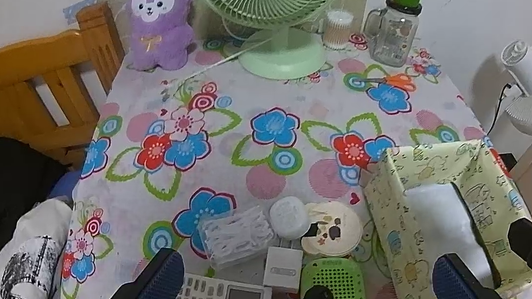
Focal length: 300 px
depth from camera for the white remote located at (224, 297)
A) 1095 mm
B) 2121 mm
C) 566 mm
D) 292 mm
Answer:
D
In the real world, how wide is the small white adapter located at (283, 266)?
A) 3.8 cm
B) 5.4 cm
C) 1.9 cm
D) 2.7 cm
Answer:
A
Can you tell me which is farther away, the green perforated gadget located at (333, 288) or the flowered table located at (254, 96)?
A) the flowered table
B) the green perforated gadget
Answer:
A
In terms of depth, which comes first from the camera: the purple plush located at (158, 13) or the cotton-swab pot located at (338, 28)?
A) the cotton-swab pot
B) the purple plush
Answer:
B
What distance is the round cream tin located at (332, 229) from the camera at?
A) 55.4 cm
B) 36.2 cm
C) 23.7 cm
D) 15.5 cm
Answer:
B
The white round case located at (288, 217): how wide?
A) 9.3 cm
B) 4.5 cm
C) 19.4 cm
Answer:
B
